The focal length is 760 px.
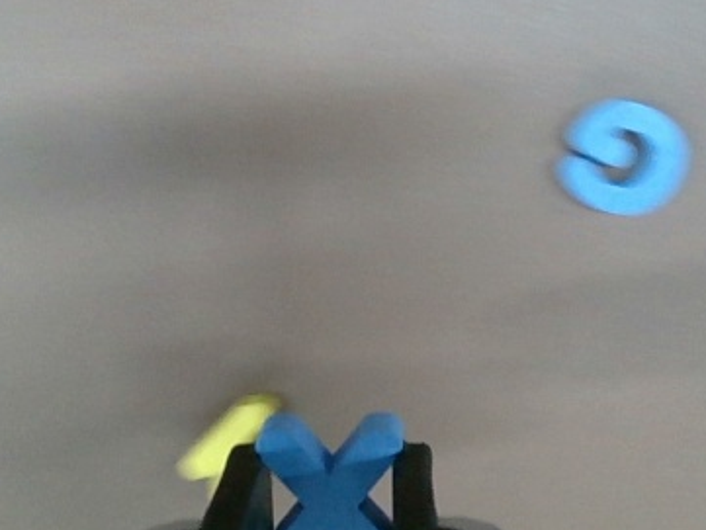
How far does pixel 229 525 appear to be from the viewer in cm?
13.1

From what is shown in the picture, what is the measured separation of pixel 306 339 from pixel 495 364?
0.06m

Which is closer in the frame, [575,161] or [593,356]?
[575,161]

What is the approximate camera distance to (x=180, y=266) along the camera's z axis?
0.23 m

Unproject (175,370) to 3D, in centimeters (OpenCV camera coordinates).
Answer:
(-5.4, 3.2, 23.6)

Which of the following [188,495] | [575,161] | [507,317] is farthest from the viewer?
[188,495]

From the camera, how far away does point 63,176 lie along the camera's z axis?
0.22 m

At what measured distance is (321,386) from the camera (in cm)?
23.3

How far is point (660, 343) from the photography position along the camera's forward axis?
0.22 meters

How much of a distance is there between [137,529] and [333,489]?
136mm

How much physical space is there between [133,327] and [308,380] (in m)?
0.06

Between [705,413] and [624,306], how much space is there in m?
0.04

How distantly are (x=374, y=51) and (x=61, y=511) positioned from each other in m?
0.18

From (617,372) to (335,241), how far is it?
9.2 centimetres

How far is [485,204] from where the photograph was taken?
212 millimetres

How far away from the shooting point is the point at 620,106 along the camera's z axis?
0.636ft

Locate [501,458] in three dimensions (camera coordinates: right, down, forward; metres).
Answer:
(0.046, 0.059, 0.235)

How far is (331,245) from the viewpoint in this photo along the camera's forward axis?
22.0 centimetres

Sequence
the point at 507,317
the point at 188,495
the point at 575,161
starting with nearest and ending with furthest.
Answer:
the point at 575,161
the point at 507,317
the point at 188,495

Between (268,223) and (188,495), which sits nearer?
(268,223)

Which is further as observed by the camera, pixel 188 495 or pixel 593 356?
pixel 188 495

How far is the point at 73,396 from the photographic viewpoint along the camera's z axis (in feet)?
0.79

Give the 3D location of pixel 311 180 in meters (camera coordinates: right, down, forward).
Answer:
(-0.011, -0.024, 0.214)
